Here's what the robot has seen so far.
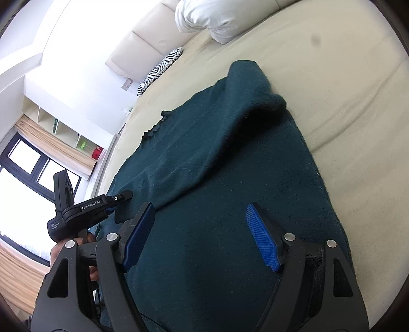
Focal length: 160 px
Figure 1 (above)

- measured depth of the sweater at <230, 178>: 15 centimetres.
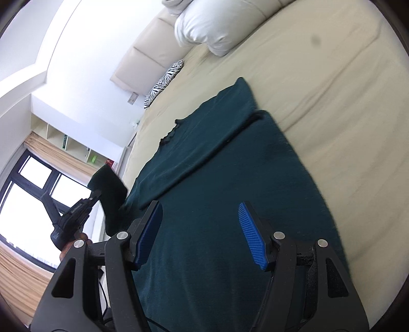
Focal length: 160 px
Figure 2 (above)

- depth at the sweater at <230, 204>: 18 centimetres.
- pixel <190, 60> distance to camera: 110 centimetres.
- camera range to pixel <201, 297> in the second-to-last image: 10 centimetres.
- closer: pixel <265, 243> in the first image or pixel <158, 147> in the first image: Pixel <265, 243> in the first image.
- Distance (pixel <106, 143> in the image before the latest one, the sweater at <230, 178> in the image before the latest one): 237 centimetres.
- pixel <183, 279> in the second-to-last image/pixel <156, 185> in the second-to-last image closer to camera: Pixel <183, 279> in the second-to-last image.
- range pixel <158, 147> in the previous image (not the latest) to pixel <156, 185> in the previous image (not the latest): 10 centimetres.
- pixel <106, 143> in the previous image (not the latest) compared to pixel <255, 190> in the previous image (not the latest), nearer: Pixel <255, 190> in the previous image (not the latest).
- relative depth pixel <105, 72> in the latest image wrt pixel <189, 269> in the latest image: 139 centimetres.
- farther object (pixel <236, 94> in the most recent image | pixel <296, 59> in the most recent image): Pixel <236, 94> in the most recent image.
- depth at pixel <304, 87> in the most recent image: 16 centimetres.
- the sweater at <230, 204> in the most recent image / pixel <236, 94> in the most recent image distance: 21 centimetres.
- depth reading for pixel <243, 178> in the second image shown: 19 centimetres.
